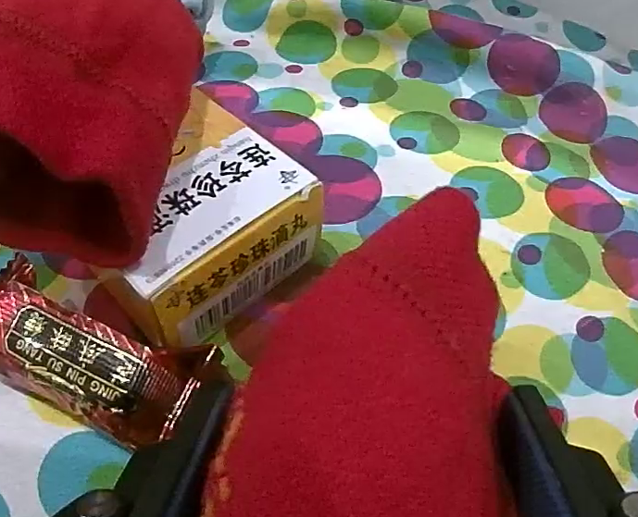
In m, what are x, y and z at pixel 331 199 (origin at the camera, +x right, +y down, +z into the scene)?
(0.004, -0.019, 0.183)

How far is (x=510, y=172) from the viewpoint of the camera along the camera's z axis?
0.195 m

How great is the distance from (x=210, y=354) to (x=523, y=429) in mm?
83

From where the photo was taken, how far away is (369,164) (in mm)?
194

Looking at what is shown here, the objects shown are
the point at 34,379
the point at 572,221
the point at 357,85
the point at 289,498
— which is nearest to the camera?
the point at 289,498

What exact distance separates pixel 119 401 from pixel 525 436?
0.093m

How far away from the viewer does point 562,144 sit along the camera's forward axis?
20.5 centimetres

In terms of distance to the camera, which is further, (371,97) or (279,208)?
(371,97)

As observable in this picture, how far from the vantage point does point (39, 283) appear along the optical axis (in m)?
0.157

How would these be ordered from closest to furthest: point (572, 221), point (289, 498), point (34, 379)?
1. point (289, 498)
2. point (34, 379)
3. point (572, 221)

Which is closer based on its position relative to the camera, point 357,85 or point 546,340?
point 546,340

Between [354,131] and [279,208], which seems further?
[354,131]

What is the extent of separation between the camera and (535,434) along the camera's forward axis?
0.297ft

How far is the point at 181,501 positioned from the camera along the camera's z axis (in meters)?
0.079

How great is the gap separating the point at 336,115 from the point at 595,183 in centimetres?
10.0

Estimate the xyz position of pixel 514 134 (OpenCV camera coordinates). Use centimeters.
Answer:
(7.4, -4.8, 20.7)

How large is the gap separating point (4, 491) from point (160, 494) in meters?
0.075

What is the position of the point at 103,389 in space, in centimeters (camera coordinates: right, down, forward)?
(-5.3, 3.2, 13.1)

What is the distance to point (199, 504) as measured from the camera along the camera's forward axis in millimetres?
85

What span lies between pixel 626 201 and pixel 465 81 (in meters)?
0.083

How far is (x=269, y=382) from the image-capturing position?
102 millimetres

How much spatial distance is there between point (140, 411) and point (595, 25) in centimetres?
28.5

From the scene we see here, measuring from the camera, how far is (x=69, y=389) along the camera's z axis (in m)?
0.131
